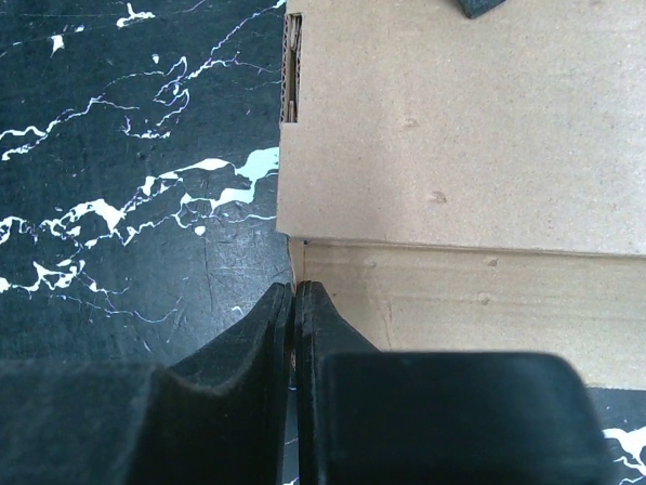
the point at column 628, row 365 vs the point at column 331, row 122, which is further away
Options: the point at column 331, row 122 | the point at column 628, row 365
the point at column 628, row 365
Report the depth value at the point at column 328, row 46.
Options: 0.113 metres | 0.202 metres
0.113 metres
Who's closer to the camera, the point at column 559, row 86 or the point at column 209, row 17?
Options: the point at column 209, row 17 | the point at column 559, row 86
the point at column 559, row 86
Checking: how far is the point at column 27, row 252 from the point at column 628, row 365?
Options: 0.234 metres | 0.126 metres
0.234 metres
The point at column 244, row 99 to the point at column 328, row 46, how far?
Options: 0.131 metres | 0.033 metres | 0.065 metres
0.065 metres
